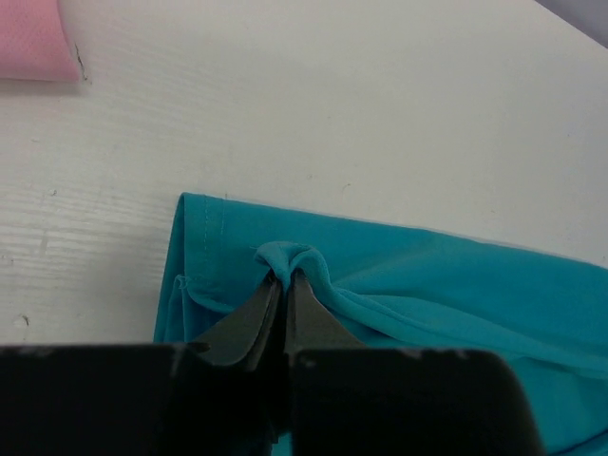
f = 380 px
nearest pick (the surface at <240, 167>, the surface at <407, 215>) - The surface at <240, 167>.
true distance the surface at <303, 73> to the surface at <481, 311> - 0.195 m.
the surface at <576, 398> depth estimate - 0.292 m.
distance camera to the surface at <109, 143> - 0.173 m.
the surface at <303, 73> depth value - 0.221 m.
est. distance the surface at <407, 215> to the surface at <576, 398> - 0.212 m.
